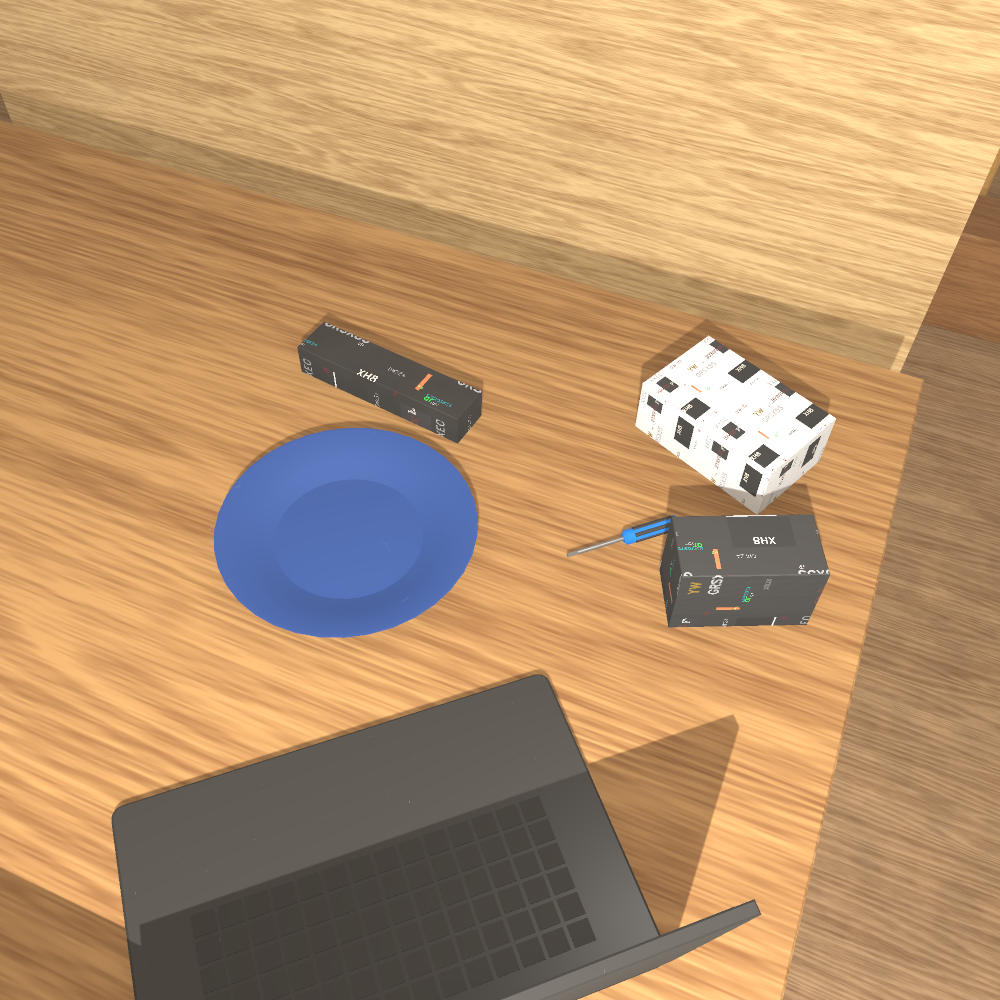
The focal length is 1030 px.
[request] Of pixel (x=884, y=587) and the box seen at (x=742, y=570), is the latter farther from the camera? Reply YES or NO.
[reply] NO
[request] Give me the depth of the screwdriver seen at (x=633, y=534). Give it in centimeters. Just the number.
[reply] 93.6
[request] Compute the depth of pixel (x=595, y=681) in camera coordinates. Give it in centimeters. Just the number.
[reply] 85.7
[request] Along the viewing direction, how far away is pixel (x=658, y=717) in centimeters? Just the number.
[reply] 83.8
[request] Could you check which is nearer to the camera, pixel (x=683, y=29) or pixel (x=302, y=831)?
[reply] pixel (x=302, y=831)
[request] Please tell me the depth of pixel (x=447, y=539) as seen from the camera. Give it in centimeters. Just the number.
[reply] 93.1
[request] Quick one: depth of pixel (x=239, y=582) in centimeters? Just the number.
[reply] 89.1
